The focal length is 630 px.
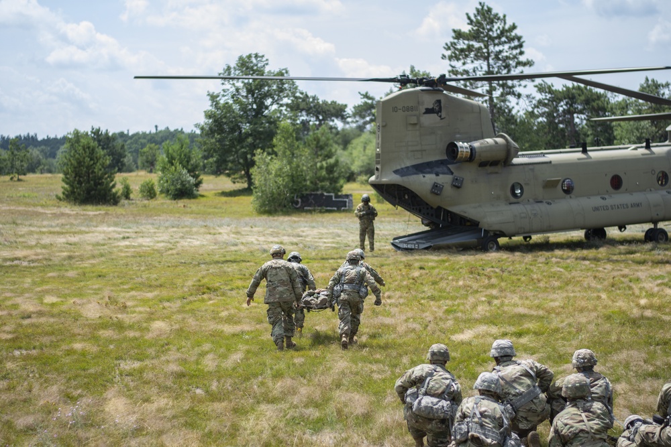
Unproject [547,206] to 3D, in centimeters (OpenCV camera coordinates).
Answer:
(735, -58, 2164)

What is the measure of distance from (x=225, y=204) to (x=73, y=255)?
30.5m

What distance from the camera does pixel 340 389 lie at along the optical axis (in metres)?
9.96

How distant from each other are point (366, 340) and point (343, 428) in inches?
152

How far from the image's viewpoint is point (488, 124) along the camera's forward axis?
22.3 meters

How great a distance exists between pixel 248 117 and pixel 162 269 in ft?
182

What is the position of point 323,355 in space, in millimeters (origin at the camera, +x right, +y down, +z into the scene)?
(-227, 2420, 11445)

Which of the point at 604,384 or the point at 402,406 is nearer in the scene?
the point at 604,384

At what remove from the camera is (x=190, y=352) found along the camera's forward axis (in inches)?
470

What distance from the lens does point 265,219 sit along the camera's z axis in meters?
36.9

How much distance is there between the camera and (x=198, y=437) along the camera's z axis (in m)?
8.36

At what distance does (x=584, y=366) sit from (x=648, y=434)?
119cm

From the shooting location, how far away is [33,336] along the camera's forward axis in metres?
12.6

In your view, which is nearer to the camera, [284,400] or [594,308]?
[284,400]

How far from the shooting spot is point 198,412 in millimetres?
9227

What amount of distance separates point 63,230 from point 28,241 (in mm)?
3492

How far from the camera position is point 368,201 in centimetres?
2145

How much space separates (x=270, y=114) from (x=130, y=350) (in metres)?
63.2

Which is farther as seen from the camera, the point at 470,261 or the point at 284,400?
the point at 470,261

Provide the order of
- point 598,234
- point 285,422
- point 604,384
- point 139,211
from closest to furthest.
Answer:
1. point 604,384
2. point 285,422
3. point 598,234
4. point 139,211

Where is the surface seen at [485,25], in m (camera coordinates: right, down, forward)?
(13.11, -17.36, 54.66)

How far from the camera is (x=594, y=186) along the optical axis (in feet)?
74.0

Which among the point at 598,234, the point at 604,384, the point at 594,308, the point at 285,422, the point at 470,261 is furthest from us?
the point at 598,234
